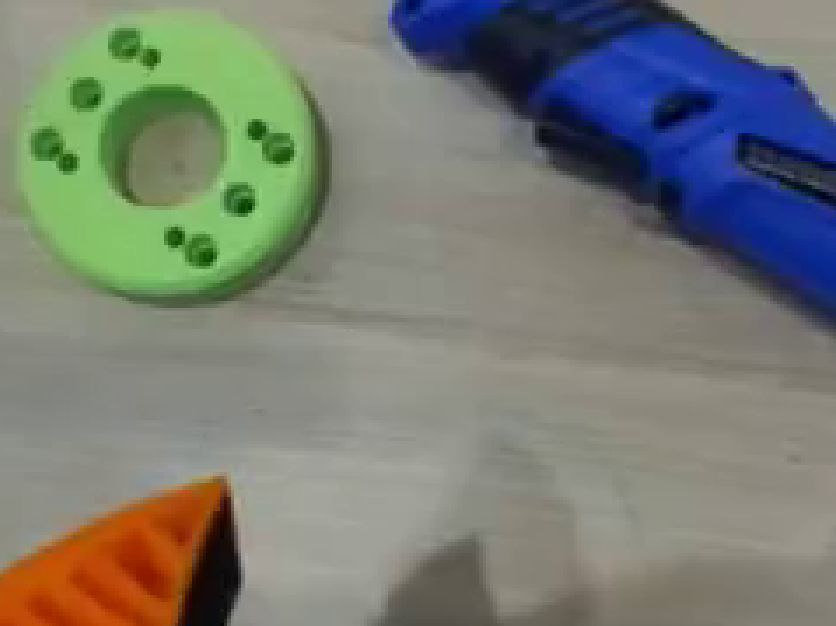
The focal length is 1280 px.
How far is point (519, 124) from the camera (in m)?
0.40
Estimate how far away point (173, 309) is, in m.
0.39
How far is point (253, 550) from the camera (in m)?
0.38
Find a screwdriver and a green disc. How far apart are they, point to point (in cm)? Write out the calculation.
Screwdriver: pixel (690, 124), depth ≈ 35.6 cm
Green disc: pixel (162, 64), depth ≈ 38.3 cm
Offset across the image ≈ 15.6 cm
Depth offset = 38.3 - 35.6 = 2.7 cm
Straight-line distance = √(offset across the image² + depth offset²) = √(15.6² + 2.7²) = 15.8 cm
